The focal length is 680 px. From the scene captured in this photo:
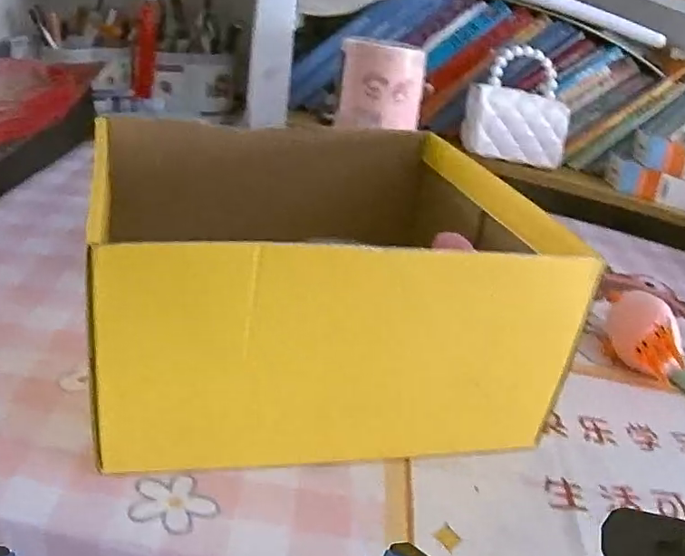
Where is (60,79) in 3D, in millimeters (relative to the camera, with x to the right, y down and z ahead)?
(-322, -248, 735)

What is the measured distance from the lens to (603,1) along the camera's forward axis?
2.738 feet

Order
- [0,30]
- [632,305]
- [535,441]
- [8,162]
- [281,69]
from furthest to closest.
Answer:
[0,30], [281,69], [8,162], [632,305], [535,441]

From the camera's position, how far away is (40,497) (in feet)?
0.875

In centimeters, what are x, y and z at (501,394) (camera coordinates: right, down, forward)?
(8.2, 5.6, 33.3)

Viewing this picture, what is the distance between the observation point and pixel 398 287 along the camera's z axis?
11.17 inches

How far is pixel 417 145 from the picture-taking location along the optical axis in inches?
19.18

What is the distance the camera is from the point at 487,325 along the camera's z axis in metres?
0.308

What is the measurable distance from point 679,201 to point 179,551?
30.57 inches

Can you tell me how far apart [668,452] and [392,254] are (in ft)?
0.816

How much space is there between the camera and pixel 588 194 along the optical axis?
2.602 ft

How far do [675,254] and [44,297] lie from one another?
0.705 meters

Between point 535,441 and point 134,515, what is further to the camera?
point 535,441

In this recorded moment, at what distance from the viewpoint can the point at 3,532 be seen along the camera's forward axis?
25.2cm

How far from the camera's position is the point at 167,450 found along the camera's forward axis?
29.1cm

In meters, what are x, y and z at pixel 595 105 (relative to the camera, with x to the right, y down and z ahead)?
(0.331, -0.228, 0.814)

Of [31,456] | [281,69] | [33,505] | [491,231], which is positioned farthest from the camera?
[281,69]

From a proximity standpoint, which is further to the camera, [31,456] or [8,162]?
[8,162]

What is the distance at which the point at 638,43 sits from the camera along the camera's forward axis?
79.0cm

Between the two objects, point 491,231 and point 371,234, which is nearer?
point 491,231

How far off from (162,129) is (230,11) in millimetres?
588

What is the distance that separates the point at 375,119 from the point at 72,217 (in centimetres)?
29.9

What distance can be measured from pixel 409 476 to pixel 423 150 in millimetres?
253
